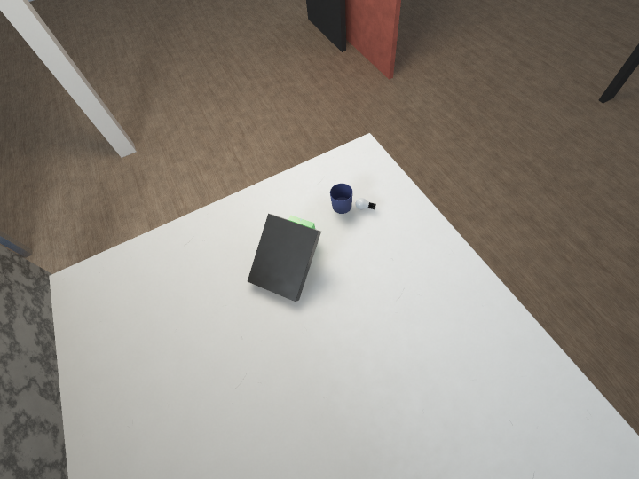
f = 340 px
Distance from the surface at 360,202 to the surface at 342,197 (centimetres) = 6
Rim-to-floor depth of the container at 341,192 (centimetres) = 5
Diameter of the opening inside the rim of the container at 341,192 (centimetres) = 5
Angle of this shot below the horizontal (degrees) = 59
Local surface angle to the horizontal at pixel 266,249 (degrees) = 32
